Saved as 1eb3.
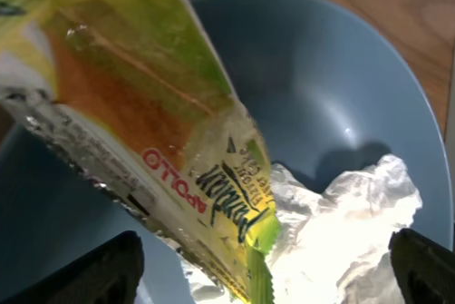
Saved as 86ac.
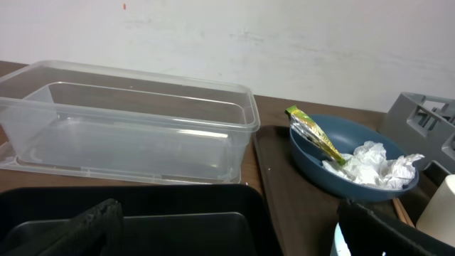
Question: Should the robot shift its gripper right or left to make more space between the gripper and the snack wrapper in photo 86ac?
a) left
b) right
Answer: a

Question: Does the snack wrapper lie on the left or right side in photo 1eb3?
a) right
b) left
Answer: b

